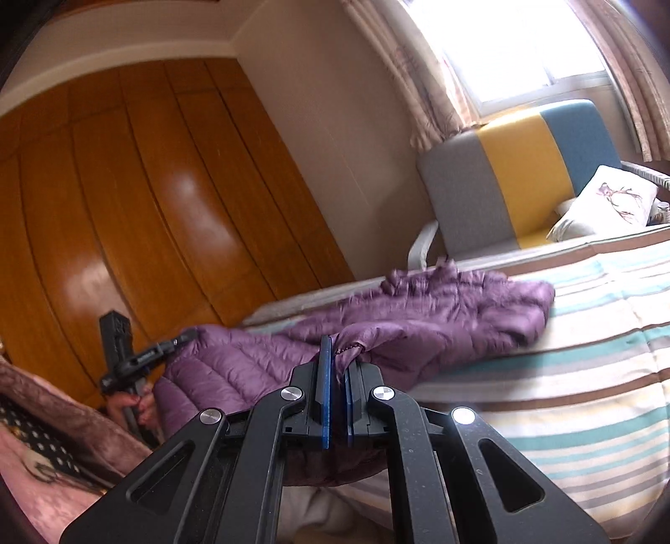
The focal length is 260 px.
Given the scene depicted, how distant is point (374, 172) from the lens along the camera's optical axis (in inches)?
59.97

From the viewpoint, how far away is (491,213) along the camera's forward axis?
0.976m

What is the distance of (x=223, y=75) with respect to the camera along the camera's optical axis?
1.349 meters

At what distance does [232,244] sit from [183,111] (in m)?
0.926

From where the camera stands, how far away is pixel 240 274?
4.392 feet

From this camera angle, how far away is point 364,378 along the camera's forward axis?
9.5 cm

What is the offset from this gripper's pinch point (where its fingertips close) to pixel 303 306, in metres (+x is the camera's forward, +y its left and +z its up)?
(0.751, 0.108, -0.057)

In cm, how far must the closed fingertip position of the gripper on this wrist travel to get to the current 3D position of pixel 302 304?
77.8

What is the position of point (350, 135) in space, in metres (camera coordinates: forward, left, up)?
(1.465, -0.097, 0.904)

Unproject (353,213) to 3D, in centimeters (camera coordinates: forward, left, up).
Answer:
(176.0, -12.7, 44.9)

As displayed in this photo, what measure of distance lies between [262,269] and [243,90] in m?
1.383

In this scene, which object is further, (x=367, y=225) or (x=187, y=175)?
(x=367, y=225)

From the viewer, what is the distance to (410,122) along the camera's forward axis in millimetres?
1225

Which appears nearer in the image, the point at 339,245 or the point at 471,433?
the point at 471,433

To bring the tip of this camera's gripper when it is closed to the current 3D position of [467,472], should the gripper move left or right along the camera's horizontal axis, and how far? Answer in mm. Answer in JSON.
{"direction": "right", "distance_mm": 32}

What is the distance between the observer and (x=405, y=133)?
127.7 centimetres

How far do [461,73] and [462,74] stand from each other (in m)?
0.012

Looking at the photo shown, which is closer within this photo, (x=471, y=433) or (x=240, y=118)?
(x=471, y=433)

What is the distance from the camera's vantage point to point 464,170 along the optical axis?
39.25 inches

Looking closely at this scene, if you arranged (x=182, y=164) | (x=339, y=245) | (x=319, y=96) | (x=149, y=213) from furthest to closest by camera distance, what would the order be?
(x=339, y=245) > (x=319, y=96) > (x=182, y=164) > (x=149, y=213)

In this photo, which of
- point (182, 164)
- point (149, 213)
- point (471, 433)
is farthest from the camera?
point (182, 164)

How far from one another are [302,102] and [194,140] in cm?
77.0

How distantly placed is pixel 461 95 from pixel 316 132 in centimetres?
97.5

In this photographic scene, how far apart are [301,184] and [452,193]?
3.617ft

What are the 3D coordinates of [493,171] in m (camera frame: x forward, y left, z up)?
(0.915, -0.692, 0.470)

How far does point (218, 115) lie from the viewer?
1319mm

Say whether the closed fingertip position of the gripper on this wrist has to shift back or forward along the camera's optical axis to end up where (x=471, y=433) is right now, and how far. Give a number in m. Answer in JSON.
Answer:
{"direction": "back", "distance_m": 0.073}
